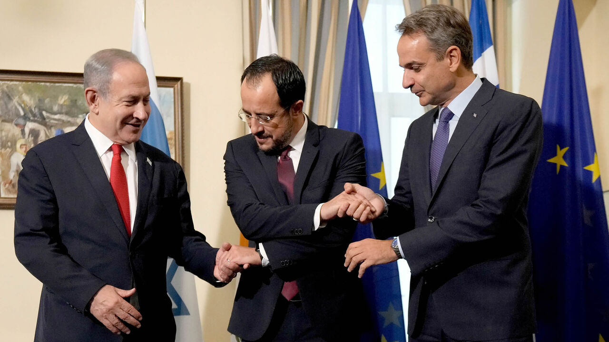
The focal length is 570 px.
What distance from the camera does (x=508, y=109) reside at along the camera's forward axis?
222cm

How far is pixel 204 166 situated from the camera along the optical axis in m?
4.23

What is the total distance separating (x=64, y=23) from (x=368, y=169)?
94.9 inches

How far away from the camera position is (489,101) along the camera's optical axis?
2.29 meters

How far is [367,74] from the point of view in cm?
405

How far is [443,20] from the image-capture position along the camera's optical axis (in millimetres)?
2424

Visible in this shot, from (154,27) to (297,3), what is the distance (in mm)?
1101

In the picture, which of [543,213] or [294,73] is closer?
[294,73]

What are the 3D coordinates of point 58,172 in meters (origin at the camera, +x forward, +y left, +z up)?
(2.21, 0.95, 0.00)

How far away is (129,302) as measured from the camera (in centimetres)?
218

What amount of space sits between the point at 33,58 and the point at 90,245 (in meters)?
2.41

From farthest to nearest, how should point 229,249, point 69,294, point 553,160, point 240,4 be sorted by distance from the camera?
point 240,4 > point 553,160 > point 229,249 > point 69,294

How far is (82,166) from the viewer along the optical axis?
2.24 metres

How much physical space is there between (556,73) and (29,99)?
3.61 m

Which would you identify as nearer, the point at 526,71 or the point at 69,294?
the point at 69,294

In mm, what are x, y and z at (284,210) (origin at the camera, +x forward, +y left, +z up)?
(2371, 84, -166)

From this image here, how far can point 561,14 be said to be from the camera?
12.6ft

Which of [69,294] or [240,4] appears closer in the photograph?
[69,294]

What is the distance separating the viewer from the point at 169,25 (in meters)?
4.23

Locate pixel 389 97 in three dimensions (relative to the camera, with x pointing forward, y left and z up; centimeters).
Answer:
(463, -70, 60)

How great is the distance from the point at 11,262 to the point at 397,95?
3.13 meters

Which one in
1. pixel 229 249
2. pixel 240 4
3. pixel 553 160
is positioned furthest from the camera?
pixel 240 4

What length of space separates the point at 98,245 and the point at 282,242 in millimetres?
718
